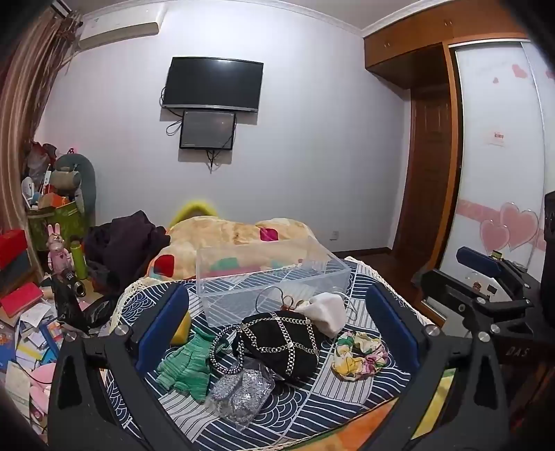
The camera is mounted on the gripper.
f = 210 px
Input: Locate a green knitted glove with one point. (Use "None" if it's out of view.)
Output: (185, 364)
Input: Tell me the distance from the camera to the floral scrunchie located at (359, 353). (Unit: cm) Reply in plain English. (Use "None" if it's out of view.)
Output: Maybe 25 cm.
